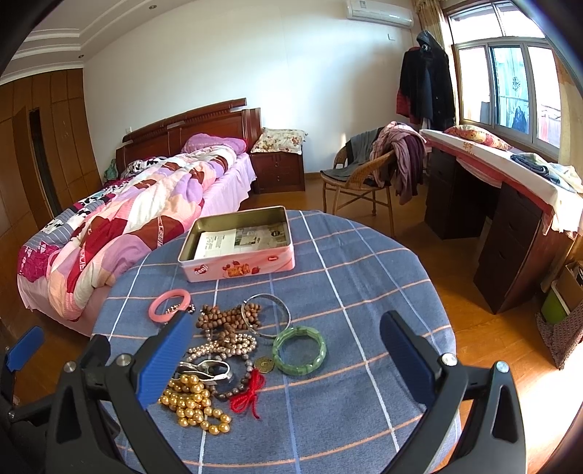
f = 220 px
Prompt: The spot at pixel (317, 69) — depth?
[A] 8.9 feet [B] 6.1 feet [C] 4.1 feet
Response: [B]

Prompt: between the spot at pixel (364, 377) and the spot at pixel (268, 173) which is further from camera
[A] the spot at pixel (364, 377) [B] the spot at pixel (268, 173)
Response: [B]

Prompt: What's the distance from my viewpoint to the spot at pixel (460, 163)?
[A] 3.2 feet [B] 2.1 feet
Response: [A]

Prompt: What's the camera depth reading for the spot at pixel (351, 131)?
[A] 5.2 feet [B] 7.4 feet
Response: [B]

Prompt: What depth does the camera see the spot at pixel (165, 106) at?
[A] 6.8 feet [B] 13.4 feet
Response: [A]

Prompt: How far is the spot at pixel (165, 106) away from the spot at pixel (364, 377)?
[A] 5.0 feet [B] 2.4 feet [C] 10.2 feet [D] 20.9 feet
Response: [C]

